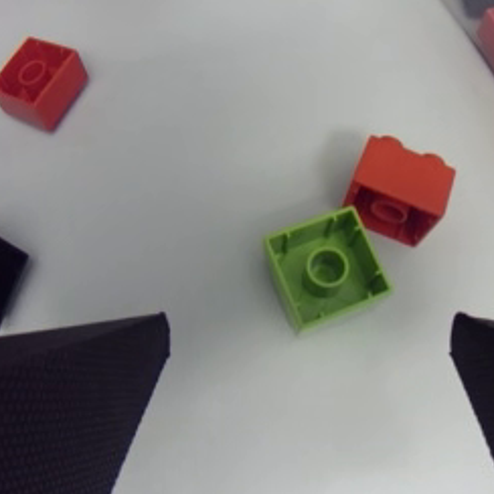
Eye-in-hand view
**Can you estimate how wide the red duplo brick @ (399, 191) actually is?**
3.1 centimeters

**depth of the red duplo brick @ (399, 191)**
14.4 centimeters

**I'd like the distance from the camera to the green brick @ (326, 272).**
15.0 centimeters

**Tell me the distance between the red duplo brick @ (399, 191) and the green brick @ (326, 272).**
3.5 centimeters

